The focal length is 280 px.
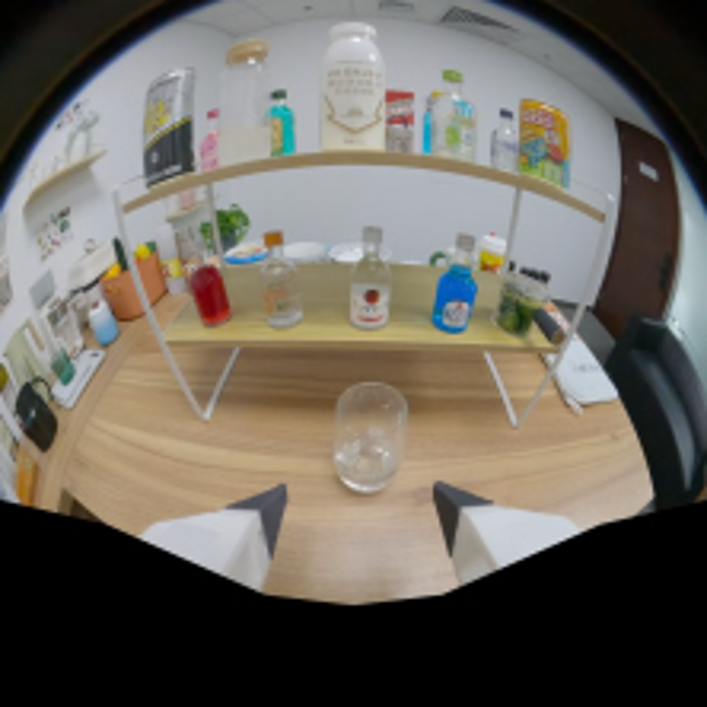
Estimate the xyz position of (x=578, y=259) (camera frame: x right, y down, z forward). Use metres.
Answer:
(2.150, -0.908, 1.874)

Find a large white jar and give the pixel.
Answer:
(355, 90)

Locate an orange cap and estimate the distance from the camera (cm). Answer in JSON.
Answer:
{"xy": [272, 237], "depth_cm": 23.0}

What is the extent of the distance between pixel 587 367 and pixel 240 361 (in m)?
0.707

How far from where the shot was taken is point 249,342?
0.270m

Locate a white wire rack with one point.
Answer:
[316,329]

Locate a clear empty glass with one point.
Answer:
(371, 437)

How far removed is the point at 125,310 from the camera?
1.919ft

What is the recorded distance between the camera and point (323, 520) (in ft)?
0.896

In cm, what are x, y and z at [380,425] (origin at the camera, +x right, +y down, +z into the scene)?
(2.9, 7.8, 29.5)

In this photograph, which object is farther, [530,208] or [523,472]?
[530,208]

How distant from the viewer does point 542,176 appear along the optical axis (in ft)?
0.521

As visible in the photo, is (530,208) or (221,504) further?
(530,208)

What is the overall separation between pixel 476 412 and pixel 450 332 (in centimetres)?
18.4

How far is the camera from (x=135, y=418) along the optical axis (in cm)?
36.3

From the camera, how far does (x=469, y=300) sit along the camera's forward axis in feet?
0.821

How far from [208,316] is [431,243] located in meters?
2.032

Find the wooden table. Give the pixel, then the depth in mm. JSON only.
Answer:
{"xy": [189, 460], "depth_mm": 321}

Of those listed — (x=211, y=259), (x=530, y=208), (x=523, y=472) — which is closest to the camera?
(x=523, y=472)

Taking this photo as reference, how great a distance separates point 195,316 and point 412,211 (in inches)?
75.55

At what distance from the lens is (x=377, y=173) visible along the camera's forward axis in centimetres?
164.7

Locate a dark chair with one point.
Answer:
(667, 396)

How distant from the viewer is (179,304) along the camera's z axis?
658 mm
